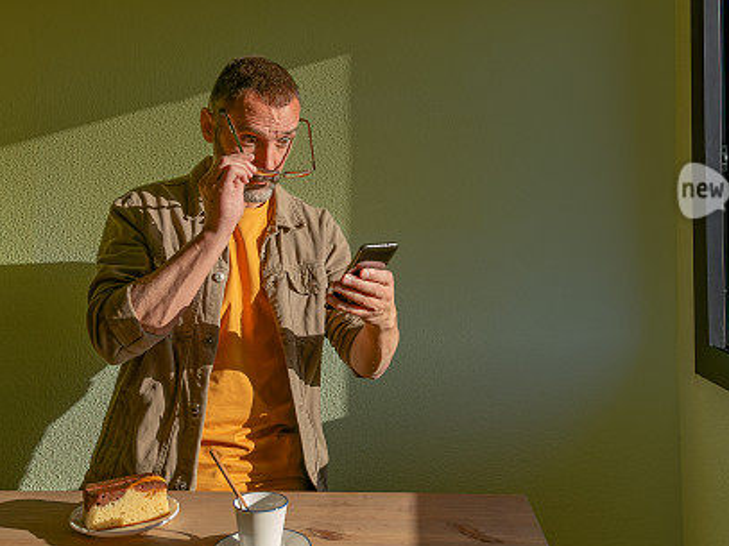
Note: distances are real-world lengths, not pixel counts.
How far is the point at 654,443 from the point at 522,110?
0.96 m

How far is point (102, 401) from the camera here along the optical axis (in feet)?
8.21

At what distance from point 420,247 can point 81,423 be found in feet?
3.46

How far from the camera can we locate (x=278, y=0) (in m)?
2.39

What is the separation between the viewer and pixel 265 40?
7.86ft

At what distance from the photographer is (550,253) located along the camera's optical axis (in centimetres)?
242

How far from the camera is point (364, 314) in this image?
1.73m

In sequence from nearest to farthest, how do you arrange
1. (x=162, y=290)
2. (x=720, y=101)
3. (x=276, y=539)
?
(x=276, y=539) → (x=162, y=290) → (x=720, y=101)

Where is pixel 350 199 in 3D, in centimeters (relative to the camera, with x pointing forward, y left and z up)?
(243, 4, 20)

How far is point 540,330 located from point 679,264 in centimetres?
41

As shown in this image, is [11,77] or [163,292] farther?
[11,77]

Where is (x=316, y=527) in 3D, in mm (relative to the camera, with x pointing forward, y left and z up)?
(1493, 79, -410)

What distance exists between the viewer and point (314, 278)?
207cm

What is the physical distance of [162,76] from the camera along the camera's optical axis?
7.94ft

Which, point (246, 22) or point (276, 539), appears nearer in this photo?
point (276, 539)

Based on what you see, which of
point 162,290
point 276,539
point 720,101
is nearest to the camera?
point 276,539

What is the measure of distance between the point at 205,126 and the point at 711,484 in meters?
1.48

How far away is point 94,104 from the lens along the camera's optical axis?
7.99 feet

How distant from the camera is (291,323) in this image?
2.01 meters

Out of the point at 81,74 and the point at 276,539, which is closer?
the point at 276,539

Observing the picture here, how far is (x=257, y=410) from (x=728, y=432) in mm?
1072

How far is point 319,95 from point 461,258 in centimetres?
59

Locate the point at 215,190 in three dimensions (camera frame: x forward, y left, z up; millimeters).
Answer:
(1745, 293, 163)
